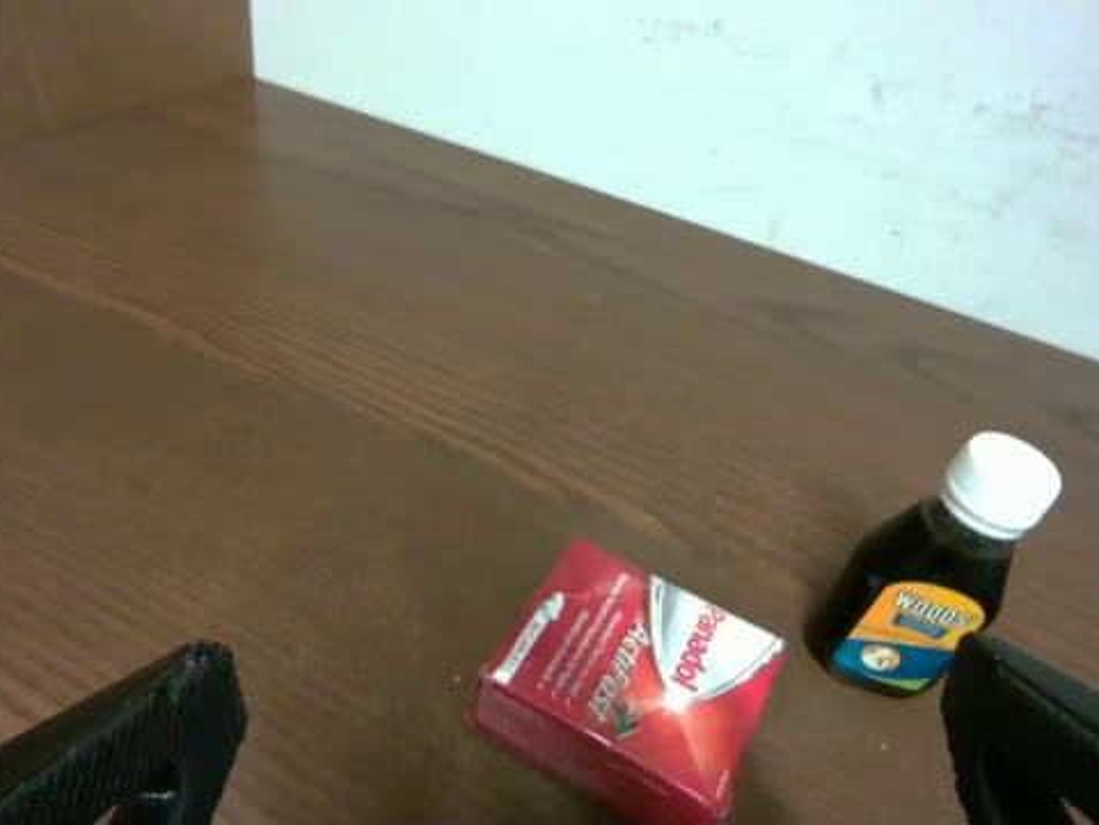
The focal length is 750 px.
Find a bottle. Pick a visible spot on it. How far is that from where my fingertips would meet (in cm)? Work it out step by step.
Where the fingertips would meet: pixel (568, 678), depth ≈ 9.5 cm
Bottle: pixel (923, 580), depth ≈ 25.4 cm
Ahead = object depth - fingertip depth = 25.4 - 9.5 = 15.9 cm
Right of the fingertips ≈ 12.0 cm
Down from the fingertips ≈ 2.3 cm
Distance = sqrt(ahead^2 + right^2 + down^2) = sqrt(15.9^2 + 12.0^2 + 2.3^2) = 20.1 cm
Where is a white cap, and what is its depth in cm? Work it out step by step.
Position in the image: (999, 491)
Edges: (968, 527), (1029, 446)
Size in the image = sqrt((1029 - 968)^2 + (527 - 446)^2) = 101 px
Physical size ≈ 3.3 cm
Distance from the camera = focal length * physical size / size in the image = 750 * 3.3 / 101 = 24.5 cm
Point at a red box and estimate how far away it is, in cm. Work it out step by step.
Position in the image: (628, 674)
Edges: (516, 632), (742, 747)
Size in the image = sqrt((742 - 516)^2 + (747 - 632)^2) = 254 px
Physical size ≈ 8.0 cm
Distance from the camera = focal length * physical size / size in the image = 750 * 8.0 / 254 = 23.6 cm
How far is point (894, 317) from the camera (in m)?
0.552
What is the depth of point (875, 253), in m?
0.579
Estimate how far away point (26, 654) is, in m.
0.242
